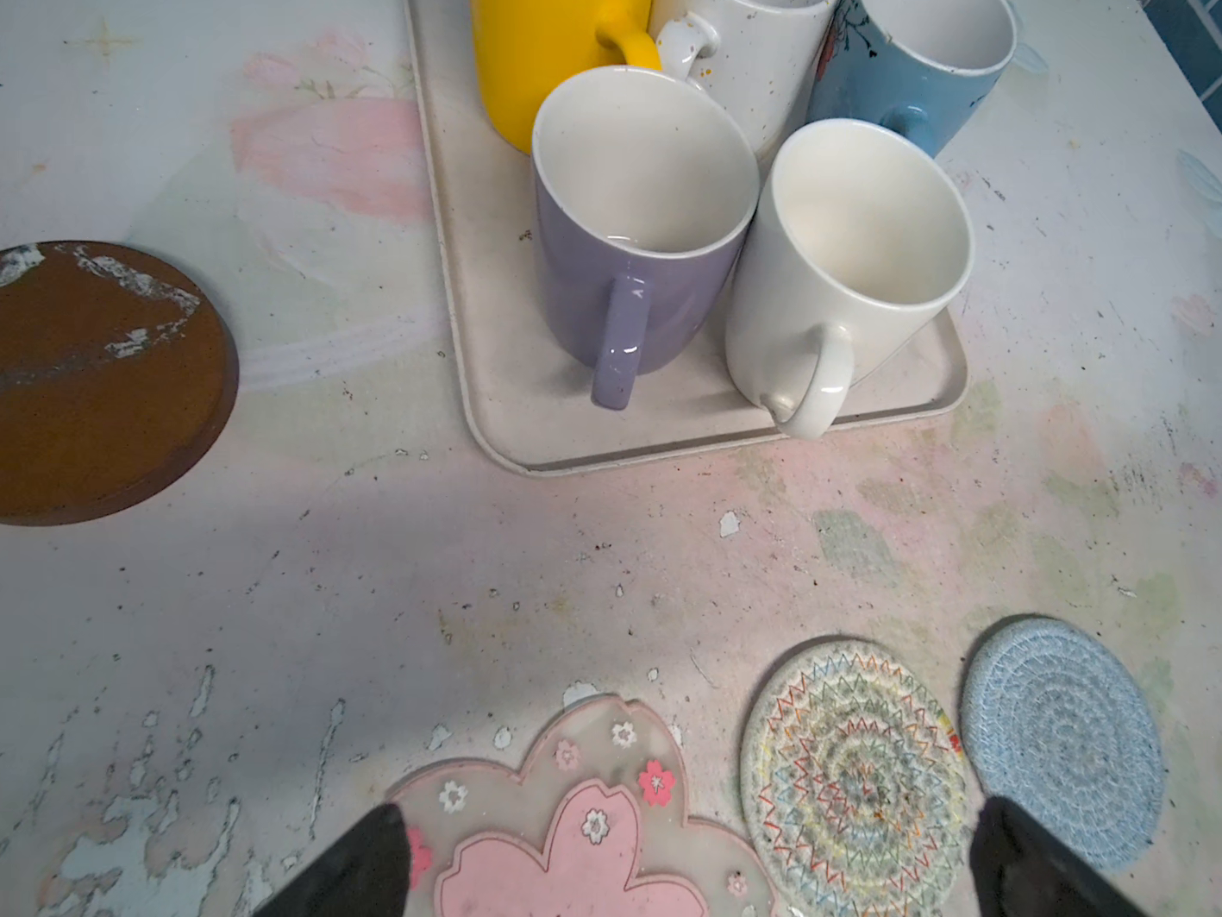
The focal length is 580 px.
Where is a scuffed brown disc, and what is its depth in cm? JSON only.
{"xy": [57, 358], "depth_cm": 22.1}
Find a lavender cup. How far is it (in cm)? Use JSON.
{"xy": [643, 164], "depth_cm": 25.5}
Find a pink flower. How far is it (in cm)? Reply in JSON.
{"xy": [654, 778], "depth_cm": 23.1}
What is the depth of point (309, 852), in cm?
20.0
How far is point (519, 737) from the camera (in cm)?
22.7
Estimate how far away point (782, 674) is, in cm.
25.2
